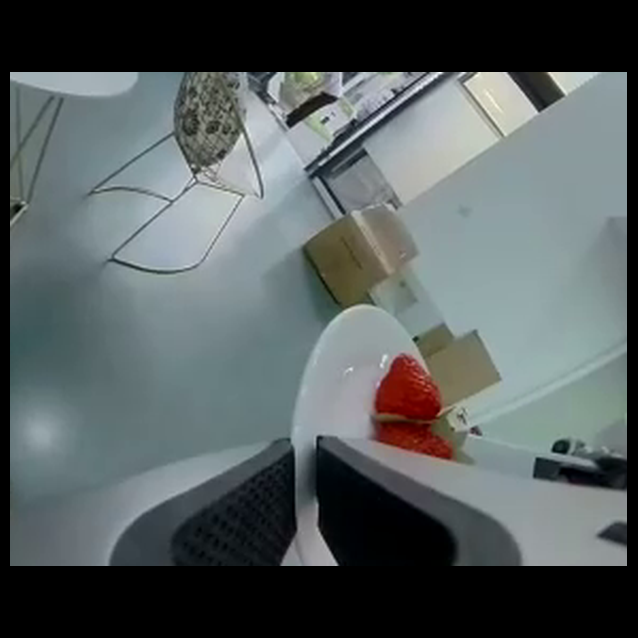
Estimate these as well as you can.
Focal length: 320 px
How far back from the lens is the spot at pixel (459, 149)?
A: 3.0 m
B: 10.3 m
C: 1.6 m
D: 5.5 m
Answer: A: 3.0 m
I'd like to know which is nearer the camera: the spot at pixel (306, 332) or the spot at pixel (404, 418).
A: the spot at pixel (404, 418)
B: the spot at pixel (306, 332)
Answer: A: the spot at pixel (404, 418)
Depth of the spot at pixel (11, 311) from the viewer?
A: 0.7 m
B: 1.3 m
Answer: A: 0.7 m
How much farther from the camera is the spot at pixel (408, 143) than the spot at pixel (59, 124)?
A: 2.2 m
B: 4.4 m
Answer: A: 2.2 m
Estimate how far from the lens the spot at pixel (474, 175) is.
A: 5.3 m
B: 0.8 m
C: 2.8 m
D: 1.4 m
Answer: C: 2.8 m
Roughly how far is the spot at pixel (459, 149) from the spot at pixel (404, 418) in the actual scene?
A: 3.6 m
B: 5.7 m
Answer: A: 3.6 m
